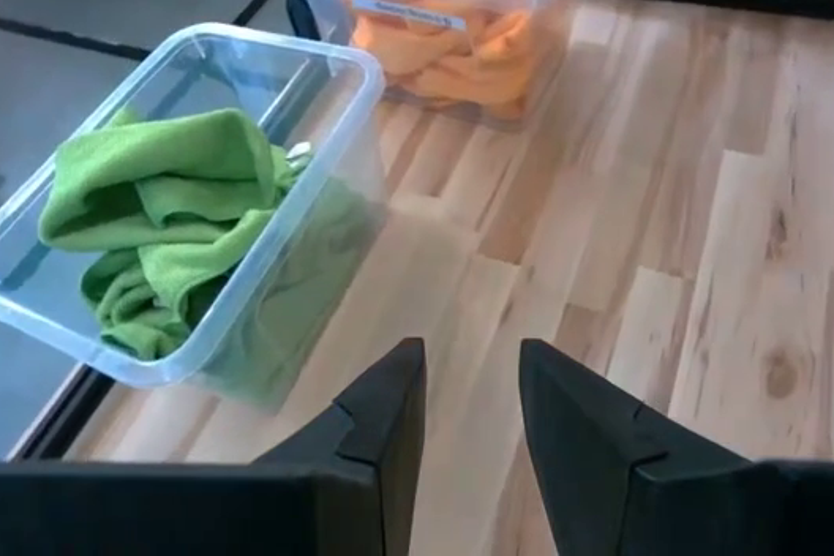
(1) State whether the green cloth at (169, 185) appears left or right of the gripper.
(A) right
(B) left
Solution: B
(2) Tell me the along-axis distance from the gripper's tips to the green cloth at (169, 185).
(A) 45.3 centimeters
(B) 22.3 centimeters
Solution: B
